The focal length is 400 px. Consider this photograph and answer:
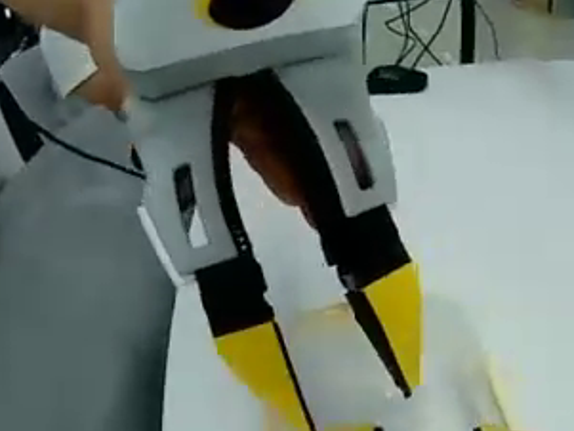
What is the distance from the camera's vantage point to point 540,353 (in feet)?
0.728

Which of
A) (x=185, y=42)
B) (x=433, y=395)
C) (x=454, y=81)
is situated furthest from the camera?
(x=454, y=81)

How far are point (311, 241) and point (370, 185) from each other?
9.25 inches

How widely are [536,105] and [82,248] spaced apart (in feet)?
1.932

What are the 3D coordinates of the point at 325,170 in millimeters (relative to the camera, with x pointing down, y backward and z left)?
(-15, -139, -13)

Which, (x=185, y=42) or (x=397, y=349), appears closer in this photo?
(x=185, y=42)

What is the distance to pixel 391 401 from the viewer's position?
0.766 feet

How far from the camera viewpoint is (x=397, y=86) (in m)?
0.573

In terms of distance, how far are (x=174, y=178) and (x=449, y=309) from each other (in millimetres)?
225

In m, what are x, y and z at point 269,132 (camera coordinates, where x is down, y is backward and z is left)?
(-0.034, -0.165, 0.008)

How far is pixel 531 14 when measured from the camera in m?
3.557

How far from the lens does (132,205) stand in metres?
0.411

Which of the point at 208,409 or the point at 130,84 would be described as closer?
the point at 130,84

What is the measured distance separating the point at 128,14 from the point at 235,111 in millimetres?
76

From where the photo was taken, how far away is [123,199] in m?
0.404

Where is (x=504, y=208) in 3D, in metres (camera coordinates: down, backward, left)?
(-0.007, -0.338, -0.203)

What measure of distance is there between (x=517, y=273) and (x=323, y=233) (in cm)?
21.9

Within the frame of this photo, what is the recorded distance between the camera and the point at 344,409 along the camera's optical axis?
0.239 m

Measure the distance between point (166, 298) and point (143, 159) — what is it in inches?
10.81

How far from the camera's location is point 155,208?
0.434 feet

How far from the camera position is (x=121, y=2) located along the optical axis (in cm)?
9.0

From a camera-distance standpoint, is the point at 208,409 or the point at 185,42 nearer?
the point at 185,42

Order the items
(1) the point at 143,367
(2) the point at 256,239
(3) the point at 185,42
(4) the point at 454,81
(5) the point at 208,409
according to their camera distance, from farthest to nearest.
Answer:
(4) the point at 454,81 > (2) the point at 256,239 > (1) the point at 143,367 > (5) the point at 208,409 > (3) the point at 185,42
